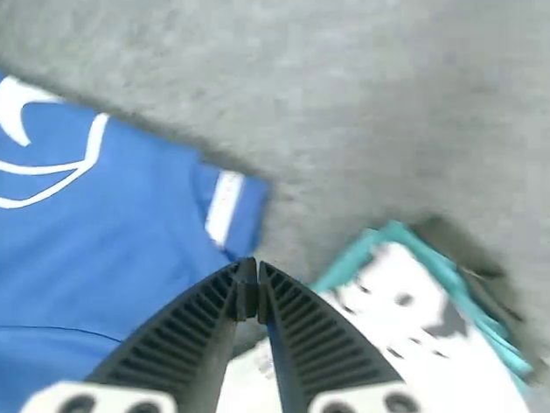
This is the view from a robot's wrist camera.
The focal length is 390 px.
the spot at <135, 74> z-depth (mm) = 222
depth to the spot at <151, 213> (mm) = 236
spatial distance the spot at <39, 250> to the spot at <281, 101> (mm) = 166
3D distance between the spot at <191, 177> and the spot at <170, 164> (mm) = 13
